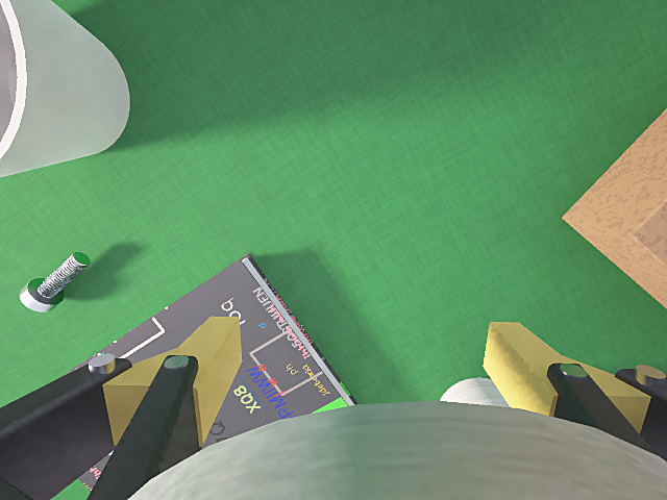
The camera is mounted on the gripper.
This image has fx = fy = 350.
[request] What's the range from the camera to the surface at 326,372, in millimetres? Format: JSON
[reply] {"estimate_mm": 214}
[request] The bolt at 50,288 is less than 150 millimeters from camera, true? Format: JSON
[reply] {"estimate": false}
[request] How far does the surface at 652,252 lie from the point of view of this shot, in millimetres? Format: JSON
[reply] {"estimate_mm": 147}
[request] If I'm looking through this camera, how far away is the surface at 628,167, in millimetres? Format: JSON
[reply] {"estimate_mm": 173}
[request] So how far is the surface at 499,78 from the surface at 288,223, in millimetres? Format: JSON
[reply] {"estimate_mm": 132}
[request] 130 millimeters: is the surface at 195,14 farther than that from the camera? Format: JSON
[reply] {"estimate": true}
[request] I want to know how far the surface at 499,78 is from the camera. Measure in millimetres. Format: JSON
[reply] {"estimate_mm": 177}
